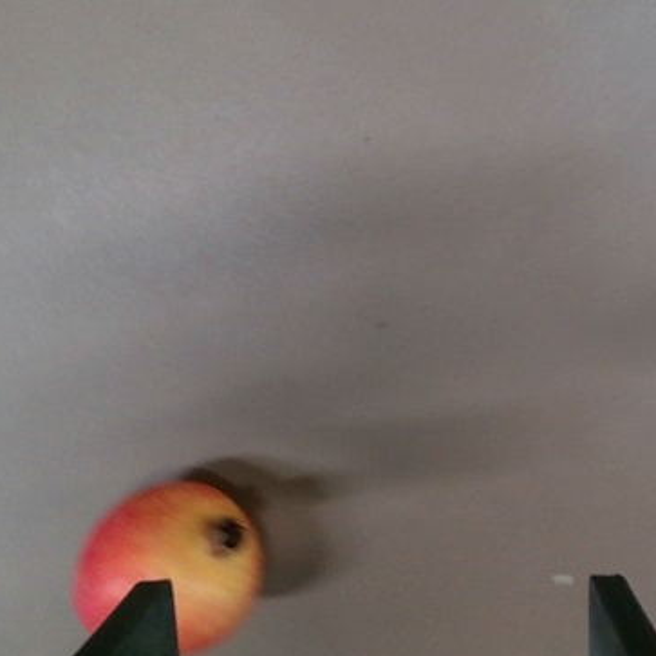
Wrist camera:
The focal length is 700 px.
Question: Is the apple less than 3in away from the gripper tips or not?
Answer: No

